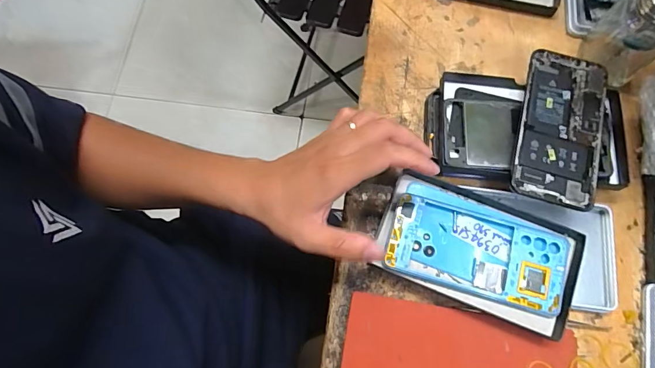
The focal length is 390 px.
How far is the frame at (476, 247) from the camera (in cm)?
35.5
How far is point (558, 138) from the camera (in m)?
0.37
